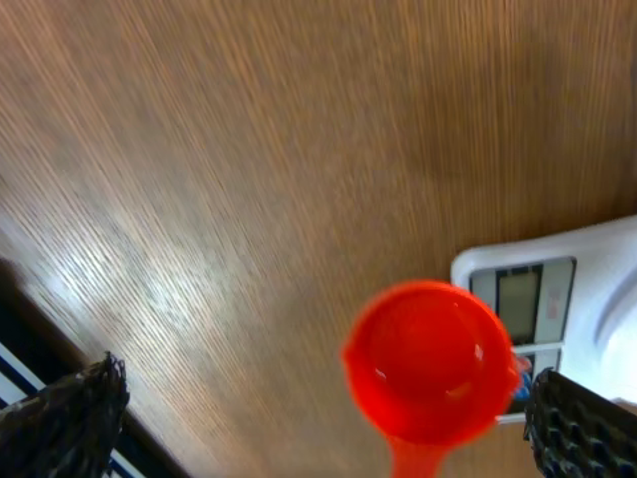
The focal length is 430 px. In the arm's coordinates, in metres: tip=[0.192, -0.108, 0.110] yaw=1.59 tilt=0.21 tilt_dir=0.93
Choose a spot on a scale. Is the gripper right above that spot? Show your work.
Scale: pixel (615, 294)
Spot straight below the gripper: (286, 163)
Error right in the image ≈ 0.178 m
Error up in the image ≈ -0.075 m
Image right, in the arm's axes = (cos(yaw), sin(yaw)) = (cos(1.59), sin(1.59)) = (-0.019, 1.000)
Image up, in the arm's axes = (-sin(yaw), cos(yaw)) = (-1.000, -0.019)
Move = error right × image right + error up × image up = 0.178 × (-0.019, 1.000) + (-0.075) × (-1.000, -0.019) = (0.072, 0.179) m
Target = tip + move = (0.192, -0.108) + (0.072, 0.179) = (0.264, 0.071) m
Distance to move = √(0.072² + 0.179²) = 0.193 m
Lined up (within 0.02 m)? 0.193 ≥ 0.02, so no
